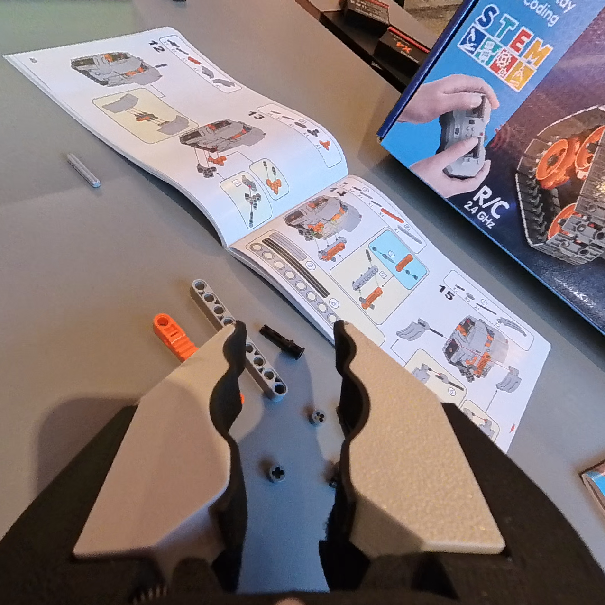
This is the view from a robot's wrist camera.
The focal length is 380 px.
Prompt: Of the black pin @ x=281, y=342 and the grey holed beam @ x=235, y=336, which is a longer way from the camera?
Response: The black pin

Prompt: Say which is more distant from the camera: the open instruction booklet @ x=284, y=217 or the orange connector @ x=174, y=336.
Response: The open instruction booklet

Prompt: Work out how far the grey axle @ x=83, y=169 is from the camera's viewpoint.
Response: 8.4 inches

